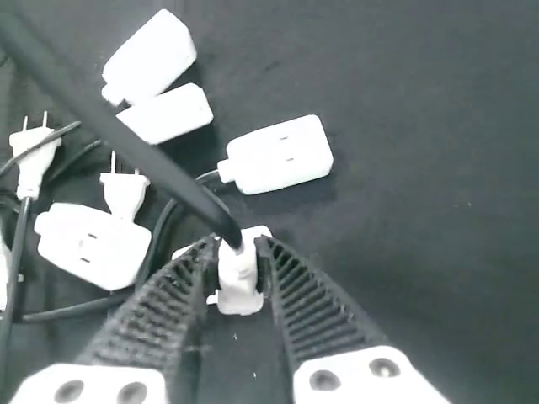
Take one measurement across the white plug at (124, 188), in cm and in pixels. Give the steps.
Real size ~ 2.5 cm
Edges: (100, 177), (143, 198)
Size in the image = sqrt((143 - 100)**2 + (198 - 177)**2) = 48 px
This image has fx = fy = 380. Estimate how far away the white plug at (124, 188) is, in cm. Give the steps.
Distance from the camera = focal length * real size / size in the image = 380 * 2.5 / 48 = 19.8 cm
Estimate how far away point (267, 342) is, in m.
0.183
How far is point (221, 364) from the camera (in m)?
0.182
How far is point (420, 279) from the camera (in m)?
0.188
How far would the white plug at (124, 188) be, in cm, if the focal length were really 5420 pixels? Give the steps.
Distance from the camera = focal length * real size / size in the image = 5420 * 2.5 / 48 = 282.3 cm
